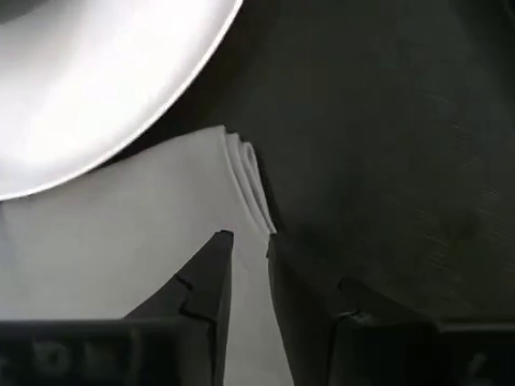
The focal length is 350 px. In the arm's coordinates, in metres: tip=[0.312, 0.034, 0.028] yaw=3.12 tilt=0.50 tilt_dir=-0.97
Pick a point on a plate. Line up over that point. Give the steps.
Plate: at (44, 98)
Spot straight below the gripper: (267, 244)
Offset right in the picture ≈ -0.102 m
Offset up in the picture ≈ 0.062 m
Picture right, in the arm's axes = (cos(yaw), sin(yaw)) = (cos(3.12), sin(3.12)) = (-1.000, 0.022)
Picture up, in the arm's axes = (-sin(yaw), cos(yaw)) = (-0.022, -1.000)
Move = offset right × picture right + offset up × picture up = -0.102 × (-1.000, 0.022) + 0.062 × (-0.022, -1.000) = (0.101, -0.064) m
Target = tip + move = (0.312, 0.034) + (0.101, -0.064) = (0.413, -0.030) m
Distance to move = √(0.101² + (-0.064)²) = 0.120 m
Lined up before the move (within 0.02 m)? 0.120 ≥ 0.02, so no
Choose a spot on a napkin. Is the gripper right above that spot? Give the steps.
Napkin: at (98, 269)
Spot straight below the gripper: (267, 244)
Offset right in the picture ≈ -0.069 m
Offset up in the picture ≈ -0.012 m
Picture right, in the arm's axes = (cos(yaw), sin(yaw)) = (cos(3.12), sin(3.12)) = (-1.000, 0.022)
Picture up, in the arm's axes = (-sin(yaw), cos(yaw)) = (-0.022, -1.000)
Move = offset right × picture right + offset up × picture up = -0.069 × (-1.000, 0.022) + (-0.012) × (-0.022, -1.000) = (0.069, 0.010) m
Target = tip + move = (0.312, 0.034) + (0.069, 0.010) = (0.381, 0.044) m
Distance to move = √(0.069² + 0.010²) = 0.070 m
Lined up (within 0.02 m)? 0.070 ≥ 0.02, so no
